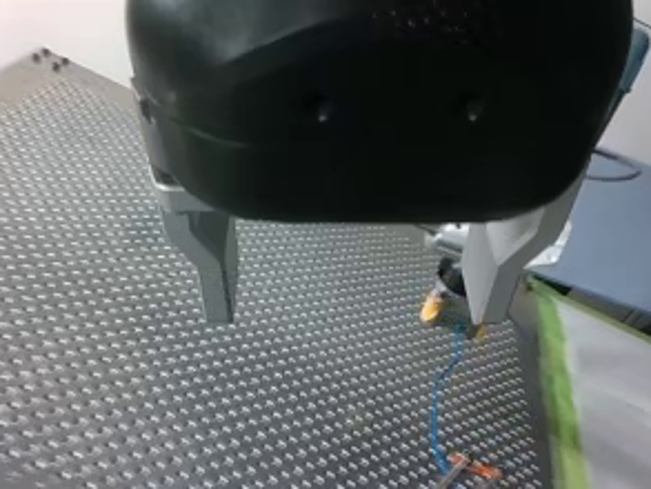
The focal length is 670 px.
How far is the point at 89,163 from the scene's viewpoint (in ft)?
2.685

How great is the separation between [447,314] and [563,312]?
1.377ft

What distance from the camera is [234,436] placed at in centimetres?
57.8

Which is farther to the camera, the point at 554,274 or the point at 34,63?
the point at 554,274

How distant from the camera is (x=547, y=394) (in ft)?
2.732

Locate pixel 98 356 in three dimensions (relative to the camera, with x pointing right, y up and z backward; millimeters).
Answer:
(-199, -99, -586)

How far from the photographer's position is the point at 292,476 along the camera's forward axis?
1.867 ft

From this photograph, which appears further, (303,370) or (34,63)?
(34,63)

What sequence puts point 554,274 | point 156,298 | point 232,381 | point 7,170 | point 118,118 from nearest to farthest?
point 232,381 < point 156,298 < point 7,170 < point 118,118 < point 554,274

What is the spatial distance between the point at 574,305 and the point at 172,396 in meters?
0.717

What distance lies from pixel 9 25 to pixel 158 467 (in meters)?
1.371

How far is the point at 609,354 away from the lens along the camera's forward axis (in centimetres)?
99.3

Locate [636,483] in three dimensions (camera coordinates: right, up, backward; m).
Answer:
(0.356, -0.274, -0.778)

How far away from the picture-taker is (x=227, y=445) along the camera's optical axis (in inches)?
22.31

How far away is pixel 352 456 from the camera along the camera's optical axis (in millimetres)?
617

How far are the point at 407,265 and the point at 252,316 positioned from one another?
0.303 meters

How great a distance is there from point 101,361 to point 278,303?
8.92 inches

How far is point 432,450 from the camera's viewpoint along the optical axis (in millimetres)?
668

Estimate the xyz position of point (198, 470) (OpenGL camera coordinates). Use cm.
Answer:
(-10.2, -18.2, -53.8)

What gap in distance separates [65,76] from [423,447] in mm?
709

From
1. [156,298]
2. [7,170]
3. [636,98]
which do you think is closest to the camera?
[156,298]

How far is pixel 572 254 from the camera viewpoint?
3.848ft
